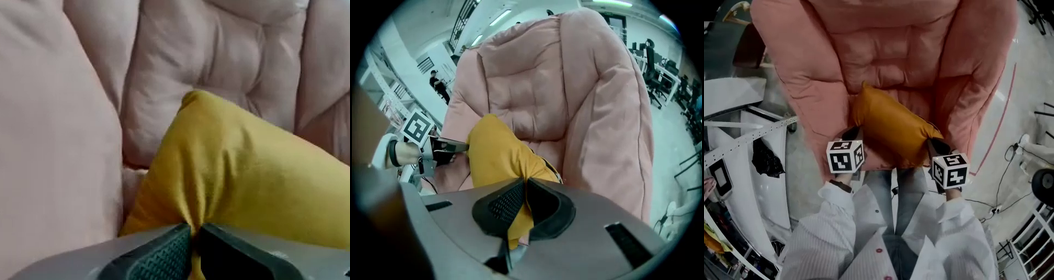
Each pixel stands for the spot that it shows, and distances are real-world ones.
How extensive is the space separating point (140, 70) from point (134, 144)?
102 mm

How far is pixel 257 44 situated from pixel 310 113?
7.34 inches

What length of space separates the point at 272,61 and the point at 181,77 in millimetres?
188

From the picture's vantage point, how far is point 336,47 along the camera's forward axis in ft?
0.739

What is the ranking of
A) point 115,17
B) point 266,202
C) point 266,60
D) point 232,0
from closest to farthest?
point 266,202 → point 115,17 → point 232,0 → point 266,60

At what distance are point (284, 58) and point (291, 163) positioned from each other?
0.924ft

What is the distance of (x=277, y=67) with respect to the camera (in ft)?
0.905

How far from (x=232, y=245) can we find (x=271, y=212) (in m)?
0.047

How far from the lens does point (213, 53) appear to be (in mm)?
250

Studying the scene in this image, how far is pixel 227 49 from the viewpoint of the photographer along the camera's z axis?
25.3 cm

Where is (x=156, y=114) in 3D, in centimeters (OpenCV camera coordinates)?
(-2.7, -3.6, 23.5)

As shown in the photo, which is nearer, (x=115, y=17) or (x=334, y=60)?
(x=115, y=17)

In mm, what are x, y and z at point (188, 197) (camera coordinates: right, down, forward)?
(8, 37, 105)

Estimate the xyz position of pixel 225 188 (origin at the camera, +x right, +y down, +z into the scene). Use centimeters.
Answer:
(3.4, 3.3, 10.6)

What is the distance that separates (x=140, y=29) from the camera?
0.675ft

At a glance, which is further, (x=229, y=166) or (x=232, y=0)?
(x=232, y=0)

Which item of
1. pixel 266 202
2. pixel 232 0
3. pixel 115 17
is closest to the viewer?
pixel 266 202

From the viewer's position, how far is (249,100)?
29.7 cm

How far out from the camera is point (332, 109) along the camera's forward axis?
0.849 ft

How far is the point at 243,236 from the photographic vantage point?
0.258 ft

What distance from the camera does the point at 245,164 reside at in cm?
10.6

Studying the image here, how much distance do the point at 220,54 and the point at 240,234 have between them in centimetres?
26.4

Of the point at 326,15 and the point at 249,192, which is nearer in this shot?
the point at 249,192
